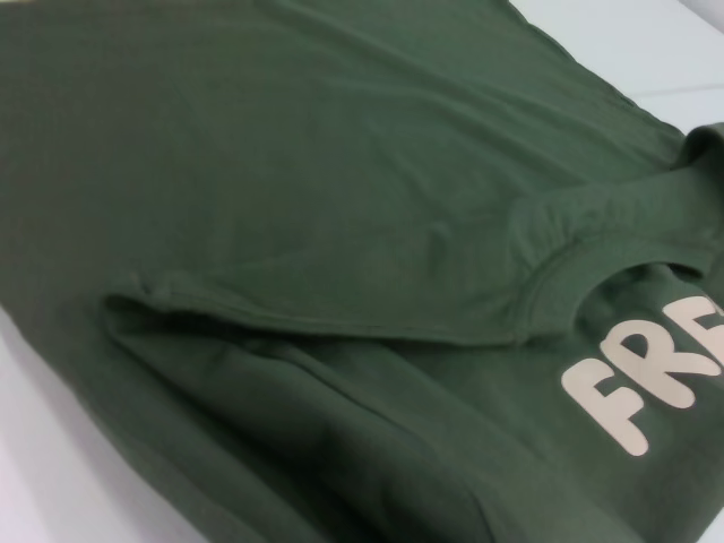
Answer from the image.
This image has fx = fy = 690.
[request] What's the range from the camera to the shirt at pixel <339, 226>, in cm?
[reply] The depth is 34.6 cm.
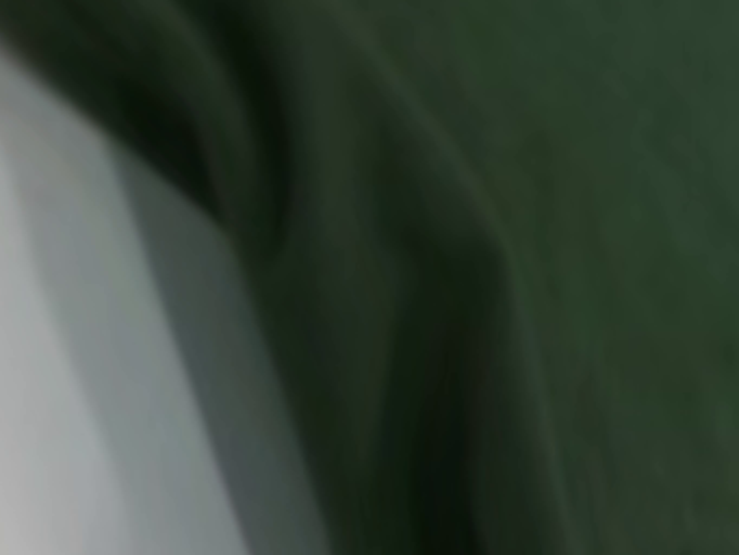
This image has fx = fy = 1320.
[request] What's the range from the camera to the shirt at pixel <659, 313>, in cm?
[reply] The depth is 27.2 cm.
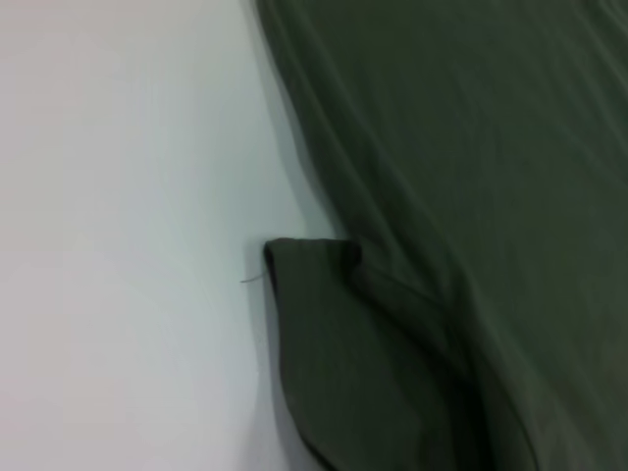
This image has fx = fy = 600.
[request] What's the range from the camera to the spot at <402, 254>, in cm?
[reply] The depth is 25.3 cm.
